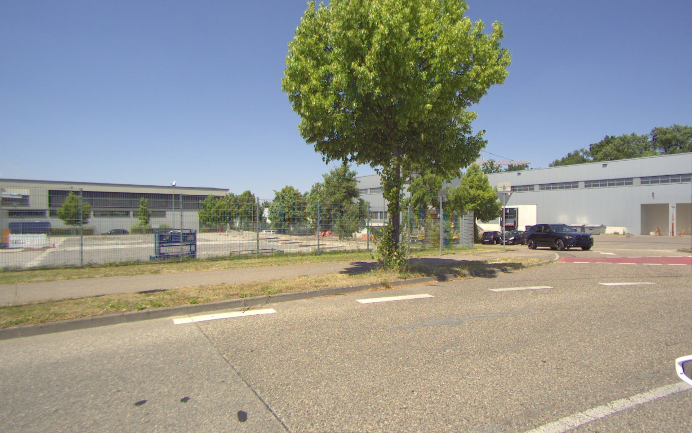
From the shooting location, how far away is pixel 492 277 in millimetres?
8510

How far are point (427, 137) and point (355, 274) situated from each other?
4.00 m

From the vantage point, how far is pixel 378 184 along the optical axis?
29.5 feet

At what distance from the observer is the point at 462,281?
781 cm

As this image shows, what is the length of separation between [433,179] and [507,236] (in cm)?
1617

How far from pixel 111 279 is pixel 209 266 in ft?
8.03

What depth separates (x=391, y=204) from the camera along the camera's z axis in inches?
347

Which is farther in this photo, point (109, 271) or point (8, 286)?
point (109, 271)

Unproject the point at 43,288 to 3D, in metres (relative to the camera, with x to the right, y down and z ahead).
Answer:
(-5.64, 1.23, 6.56)

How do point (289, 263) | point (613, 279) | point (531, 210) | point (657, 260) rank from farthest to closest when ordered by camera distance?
1. point (531, 210)
2. point (657, 260)
3. point (289, 263)
4. point (613, 279)

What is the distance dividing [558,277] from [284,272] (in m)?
6.70

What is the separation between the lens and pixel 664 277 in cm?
876

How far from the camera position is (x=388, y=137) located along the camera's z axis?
8.63 m

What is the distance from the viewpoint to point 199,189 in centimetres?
7099

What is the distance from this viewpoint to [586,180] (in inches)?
2322

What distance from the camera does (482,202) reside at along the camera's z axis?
4320 centimetres

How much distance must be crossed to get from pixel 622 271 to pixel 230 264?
11.0 m

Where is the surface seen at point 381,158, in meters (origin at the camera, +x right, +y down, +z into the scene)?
(0.95, -1.70, 10.46)

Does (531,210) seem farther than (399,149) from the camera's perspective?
Yes

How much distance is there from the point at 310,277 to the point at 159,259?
18.9 ft

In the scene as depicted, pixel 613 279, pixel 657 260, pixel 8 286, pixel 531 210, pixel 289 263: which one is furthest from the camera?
pixel 531 210

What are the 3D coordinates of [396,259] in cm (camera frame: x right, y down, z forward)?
(118, 95, 877)

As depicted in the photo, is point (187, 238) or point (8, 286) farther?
point (187, 238)
